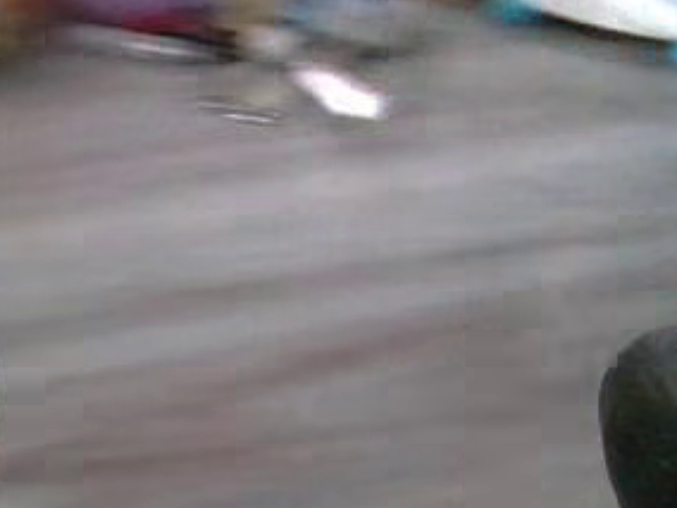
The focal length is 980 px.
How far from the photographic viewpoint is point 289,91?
0.479 m

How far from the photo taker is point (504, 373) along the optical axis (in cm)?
27.4

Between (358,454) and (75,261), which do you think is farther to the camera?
(75,261)

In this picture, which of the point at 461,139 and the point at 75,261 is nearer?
the point at 75,261

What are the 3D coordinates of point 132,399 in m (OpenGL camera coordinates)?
(-0.053, -0.038, -0.246)

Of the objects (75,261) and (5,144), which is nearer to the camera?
(75,261)

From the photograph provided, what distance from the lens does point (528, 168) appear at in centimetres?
41.7

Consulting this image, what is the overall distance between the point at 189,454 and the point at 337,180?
0.591 ft

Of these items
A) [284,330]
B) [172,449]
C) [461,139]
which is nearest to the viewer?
[172,449]

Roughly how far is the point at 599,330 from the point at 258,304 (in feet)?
0.336

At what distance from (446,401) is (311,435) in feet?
0.132

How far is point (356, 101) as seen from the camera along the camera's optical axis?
0.425m

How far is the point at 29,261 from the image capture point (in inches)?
12.19

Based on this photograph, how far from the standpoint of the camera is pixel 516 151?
434 mm

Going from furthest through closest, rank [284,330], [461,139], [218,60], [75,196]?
[218,60]
[461,139]
[75,196]
[284,330]

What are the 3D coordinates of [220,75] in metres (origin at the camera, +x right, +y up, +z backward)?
(-0.060, 0.090, -0.495)

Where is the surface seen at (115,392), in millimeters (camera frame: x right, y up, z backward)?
(-58, -36, -249)

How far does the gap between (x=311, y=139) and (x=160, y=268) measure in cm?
13.4

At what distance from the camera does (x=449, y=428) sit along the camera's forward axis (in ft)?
0.814

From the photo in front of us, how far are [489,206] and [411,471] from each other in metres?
0.166

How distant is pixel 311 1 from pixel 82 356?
392mm

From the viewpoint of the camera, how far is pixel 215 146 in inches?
16.18

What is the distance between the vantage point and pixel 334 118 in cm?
45.5
